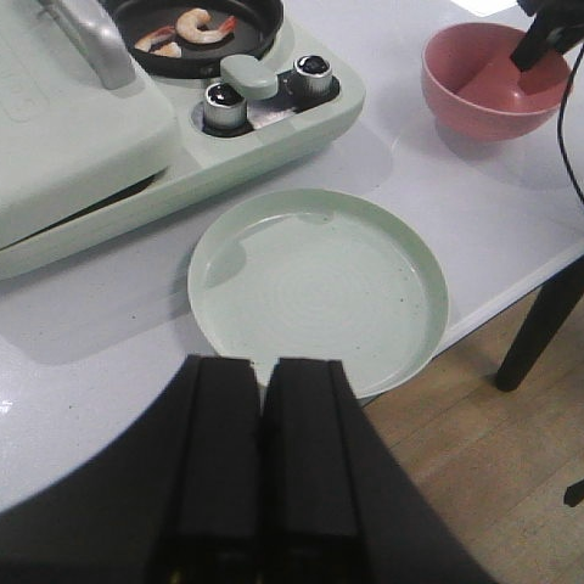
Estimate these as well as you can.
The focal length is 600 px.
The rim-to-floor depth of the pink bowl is 5.0 cm.
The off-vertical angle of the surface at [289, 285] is 90 degrees.
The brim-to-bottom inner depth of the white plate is 1.5 cm.
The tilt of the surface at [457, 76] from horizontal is 68 degrees.
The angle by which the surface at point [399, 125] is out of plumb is 90 degrees.
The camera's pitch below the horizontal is 54 degrees.
